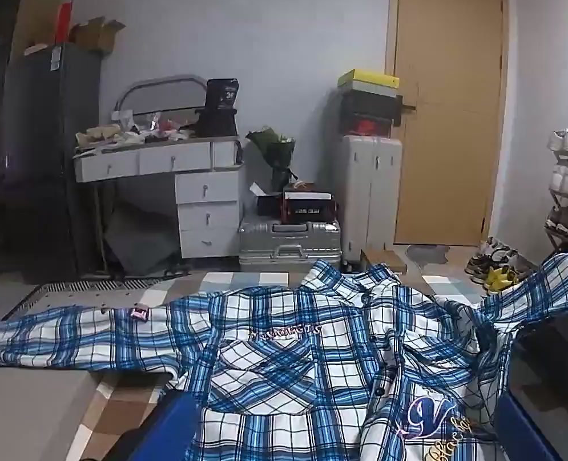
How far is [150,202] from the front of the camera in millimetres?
1947

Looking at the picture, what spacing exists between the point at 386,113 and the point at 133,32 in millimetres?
1648

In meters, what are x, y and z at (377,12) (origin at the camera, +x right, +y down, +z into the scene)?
(0.493, -1.400, 1.854)

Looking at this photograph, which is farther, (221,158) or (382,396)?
(221,158)

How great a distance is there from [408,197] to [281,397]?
6.536ft

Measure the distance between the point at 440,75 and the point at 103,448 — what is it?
2375mm

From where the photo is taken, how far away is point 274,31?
189.3cm

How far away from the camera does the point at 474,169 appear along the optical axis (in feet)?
6.848

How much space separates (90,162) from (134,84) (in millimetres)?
597

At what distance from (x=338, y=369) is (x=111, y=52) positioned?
2.319m

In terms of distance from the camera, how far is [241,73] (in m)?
1.960

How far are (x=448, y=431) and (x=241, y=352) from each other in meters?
0.309

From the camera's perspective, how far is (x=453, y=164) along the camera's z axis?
2089 mm

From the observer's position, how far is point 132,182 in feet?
6.282

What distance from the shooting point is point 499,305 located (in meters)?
0.475

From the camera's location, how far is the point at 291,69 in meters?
1.960

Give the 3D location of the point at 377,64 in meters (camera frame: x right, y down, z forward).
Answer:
(0.516, -1.044, 1.947)

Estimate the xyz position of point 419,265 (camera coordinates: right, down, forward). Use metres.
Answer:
(0.759, 0.187, 1.869)

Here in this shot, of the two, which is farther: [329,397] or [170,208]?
[170,208]

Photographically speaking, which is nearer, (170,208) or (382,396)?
(382,396)

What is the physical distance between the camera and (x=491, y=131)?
2.012m
